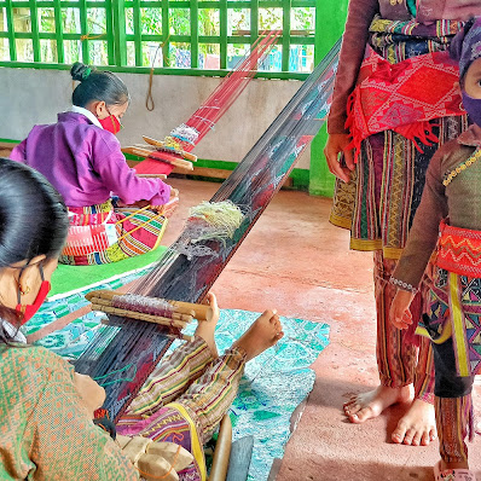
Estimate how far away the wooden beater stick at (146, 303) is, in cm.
141.7
